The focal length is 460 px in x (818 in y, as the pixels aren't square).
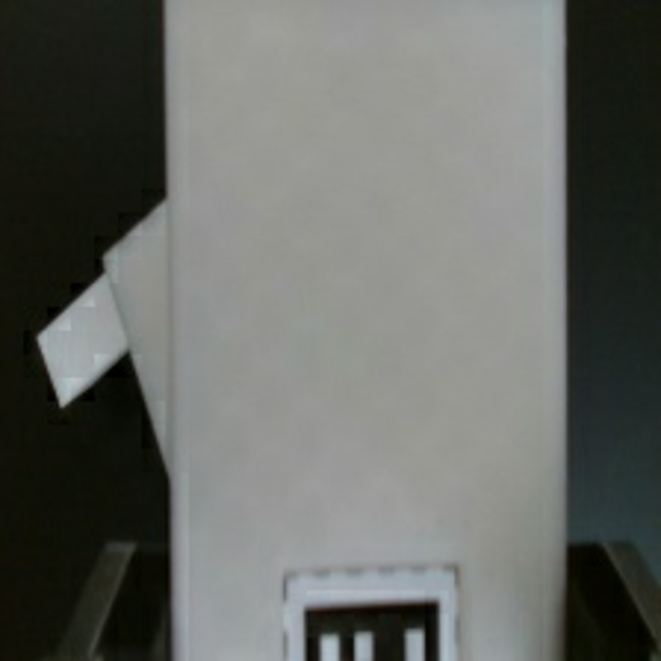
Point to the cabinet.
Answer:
[355, 296]

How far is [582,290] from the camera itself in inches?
9.66

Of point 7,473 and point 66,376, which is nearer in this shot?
point 66,376

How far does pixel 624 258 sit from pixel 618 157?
3.0cm

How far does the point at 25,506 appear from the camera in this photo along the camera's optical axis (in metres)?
0.238

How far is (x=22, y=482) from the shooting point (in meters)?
0.237

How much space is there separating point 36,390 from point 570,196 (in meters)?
0.277

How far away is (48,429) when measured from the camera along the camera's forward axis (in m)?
0.236

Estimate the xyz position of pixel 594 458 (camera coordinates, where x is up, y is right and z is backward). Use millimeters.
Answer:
(-40, 140, -252)

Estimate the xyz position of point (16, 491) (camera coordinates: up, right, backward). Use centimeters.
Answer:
(-4.8, -16.2, -23.7)

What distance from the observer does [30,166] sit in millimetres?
227

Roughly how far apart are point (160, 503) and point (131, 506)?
15mm

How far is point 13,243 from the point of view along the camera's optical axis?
229 mm

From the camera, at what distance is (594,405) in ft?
0.820

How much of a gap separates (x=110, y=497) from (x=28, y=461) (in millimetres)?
42

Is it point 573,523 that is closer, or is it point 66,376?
point 66,376

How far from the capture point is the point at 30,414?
23.5cm
